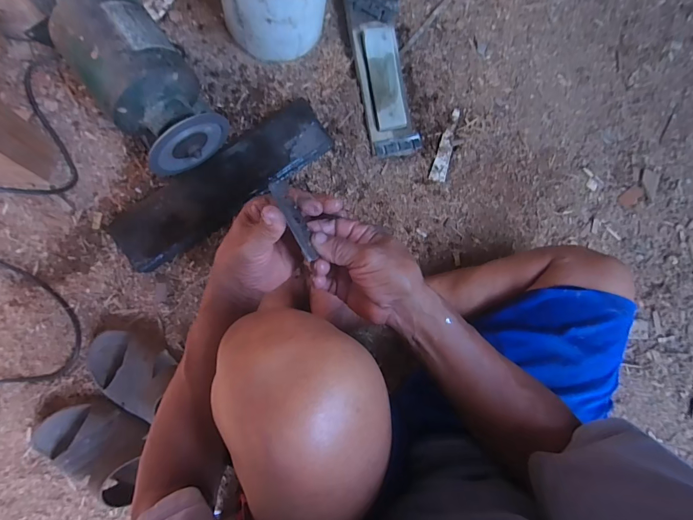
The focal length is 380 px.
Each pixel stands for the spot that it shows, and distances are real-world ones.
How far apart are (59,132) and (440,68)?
676 millimetres

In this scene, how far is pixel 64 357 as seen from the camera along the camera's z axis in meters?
0.622

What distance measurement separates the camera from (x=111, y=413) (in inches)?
23.76

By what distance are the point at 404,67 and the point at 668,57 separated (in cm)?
55.8

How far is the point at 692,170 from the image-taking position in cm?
75.2

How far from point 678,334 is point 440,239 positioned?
48.5 centimetres

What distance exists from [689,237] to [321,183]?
2.339 ft

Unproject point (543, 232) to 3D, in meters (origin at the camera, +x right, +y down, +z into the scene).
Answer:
(0.371, -0.052, 0.713)

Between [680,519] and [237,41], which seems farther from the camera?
[237,41]

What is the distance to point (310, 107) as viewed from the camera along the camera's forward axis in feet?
2.180

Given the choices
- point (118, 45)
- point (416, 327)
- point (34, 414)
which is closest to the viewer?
point (416, 327)

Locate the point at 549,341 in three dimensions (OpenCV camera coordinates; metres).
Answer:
(0.270, 0.108, 0.503)

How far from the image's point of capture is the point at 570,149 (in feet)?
2.435

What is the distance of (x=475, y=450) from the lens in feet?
1.293

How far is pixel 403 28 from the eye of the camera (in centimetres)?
71.0

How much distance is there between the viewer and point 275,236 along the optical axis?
0.359 meters

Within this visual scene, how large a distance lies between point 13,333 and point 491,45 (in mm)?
993

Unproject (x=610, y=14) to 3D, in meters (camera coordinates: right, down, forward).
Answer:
(0.549, -0.510, 0.787)

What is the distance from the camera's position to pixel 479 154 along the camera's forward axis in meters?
0.716

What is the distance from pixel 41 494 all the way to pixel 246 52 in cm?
81.5

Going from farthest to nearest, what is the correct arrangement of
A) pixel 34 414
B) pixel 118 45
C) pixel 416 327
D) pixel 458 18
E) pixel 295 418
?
pixel 458 18, pixel 34 414, pixel 118 45, pixel 416 327, pixel 295 418

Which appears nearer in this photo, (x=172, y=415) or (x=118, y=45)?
(x=172, y=415)

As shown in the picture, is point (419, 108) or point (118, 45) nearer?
point (118, 45)
